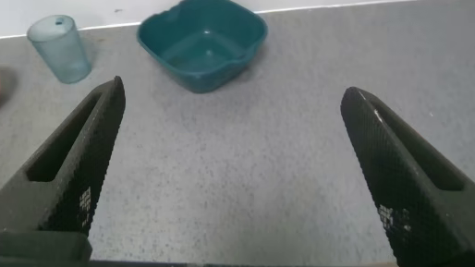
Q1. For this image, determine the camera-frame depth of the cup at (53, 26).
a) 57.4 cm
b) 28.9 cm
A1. a

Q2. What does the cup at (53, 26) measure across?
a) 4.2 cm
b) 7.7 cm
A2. b

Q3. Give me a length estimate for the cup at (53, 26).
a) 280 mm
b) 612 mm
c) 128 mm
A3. c

